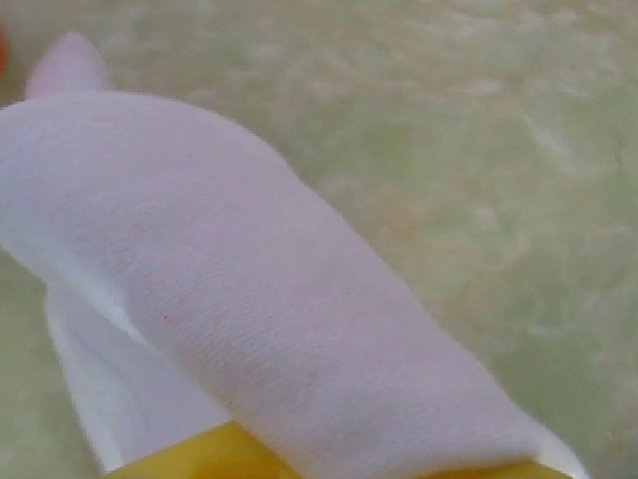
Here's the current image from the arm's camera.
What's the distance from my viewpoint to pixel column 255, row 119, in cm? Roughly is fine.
29 centimetres.
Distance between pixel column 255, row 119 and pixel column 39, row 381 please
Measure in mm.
155 millimetres.
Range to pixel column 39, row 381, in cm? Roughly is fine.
26 centimetres.
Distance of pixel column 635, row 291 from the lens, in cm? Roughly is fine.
31 centimetres.
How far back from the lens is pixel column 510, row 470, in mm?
68 millimetres.
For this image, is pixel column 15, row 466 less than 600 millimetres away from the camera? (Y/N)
Y.
